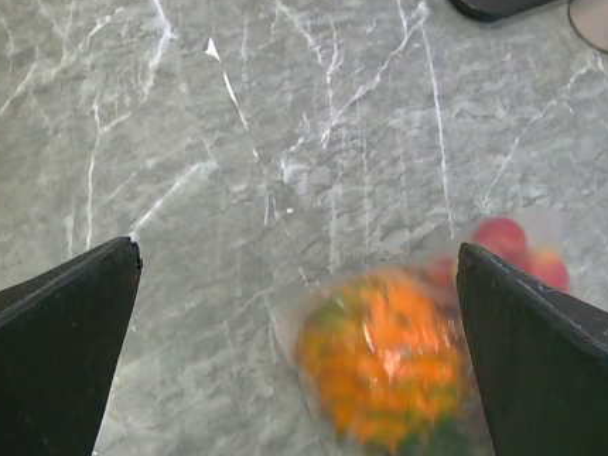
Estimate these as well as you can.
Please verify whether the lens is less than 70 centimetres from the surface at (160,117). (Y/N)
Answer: Y.
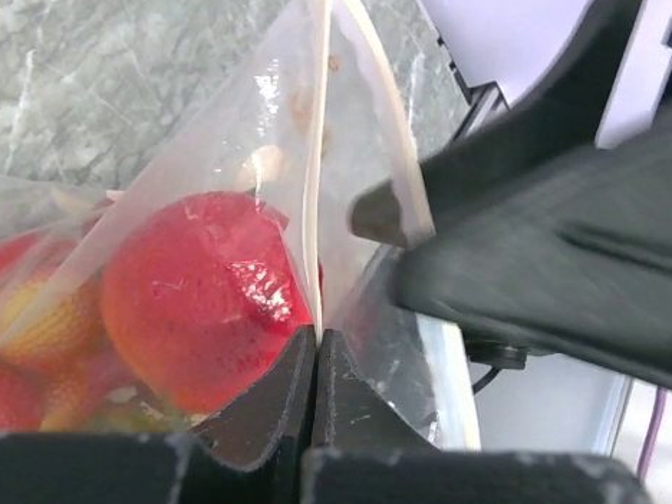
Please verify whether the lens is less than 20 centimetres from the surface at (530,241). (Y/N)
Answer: Y.
